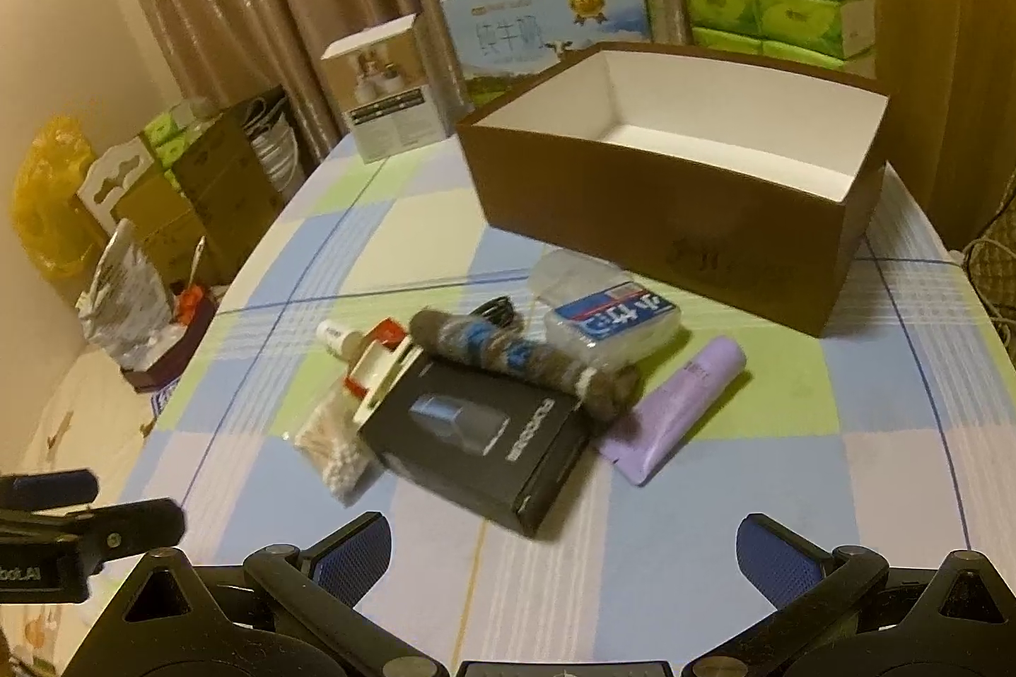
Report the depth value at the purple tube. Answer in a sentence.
From the viewpoint of this photo, the purple tube is 0.319 m away.
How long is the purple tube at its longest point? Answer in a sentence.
The longest visible dimension of the purple tube is 0.112 m.
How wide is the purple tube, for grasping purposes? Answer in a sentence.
To grasp the purple tube, the gripper must open about 0.033 m.
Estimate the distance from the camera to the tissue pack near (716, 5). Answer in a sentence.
The tissue pack near (716, 5) sits 0.567 m from the camera.
